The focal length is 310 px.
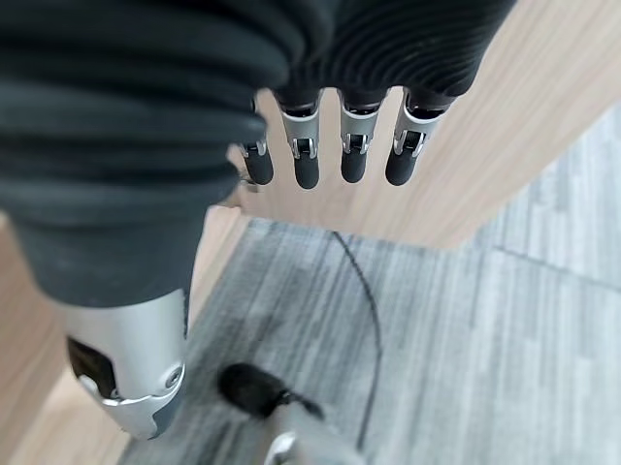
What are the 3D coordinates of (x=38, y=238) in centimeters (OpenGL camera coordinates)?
(-3.9, 0.1, -4.6)

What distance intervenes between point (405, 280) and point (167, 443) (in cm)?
49.6

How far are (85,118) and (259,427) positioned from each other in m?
0.542

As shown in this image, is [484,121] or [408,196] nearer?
[484,121]

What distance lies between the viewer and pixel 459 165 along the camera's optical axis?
15.23 inches

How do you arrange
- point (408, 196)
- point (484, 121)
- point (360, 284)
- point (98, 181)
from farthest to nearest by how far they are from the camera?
point (360, 284) > point (408, 196) > point (484, 121) > point (98, 181)

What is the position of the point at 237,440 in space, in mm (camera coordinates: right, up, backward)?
(-89, -301, -480)

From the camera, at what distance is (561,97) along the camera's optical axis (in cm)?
29.0

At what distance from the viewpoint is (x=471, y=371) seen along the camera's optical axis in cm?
55.3

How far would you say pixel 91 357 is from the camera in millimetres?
65

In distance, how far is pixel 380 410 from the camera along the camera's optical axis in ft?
1.686

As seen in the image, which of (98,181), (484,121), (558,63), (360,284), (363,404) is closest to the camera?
(98,181)

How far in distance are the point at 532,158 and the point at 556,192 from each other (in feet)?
1.724

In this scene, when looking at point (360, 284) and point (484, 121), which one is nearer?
point (484, 121)

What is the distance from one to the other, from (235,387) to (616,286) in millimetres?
822

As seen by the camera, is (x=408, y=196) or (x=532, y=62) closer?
(x=532, y=62)

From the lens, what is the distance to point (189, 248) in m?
0.061

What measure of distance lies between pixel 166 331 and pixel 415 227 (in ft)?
1.748

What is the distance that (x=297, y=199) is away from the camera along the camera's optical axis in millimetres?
517

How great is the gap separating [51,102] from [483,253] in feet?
2.467

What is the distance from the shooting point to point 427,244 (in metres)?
0.590

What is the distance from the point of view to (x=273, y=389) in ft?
1.655

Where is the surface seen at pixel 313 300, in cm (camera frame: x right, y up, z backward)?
(3.7, -10.0, -57.7)
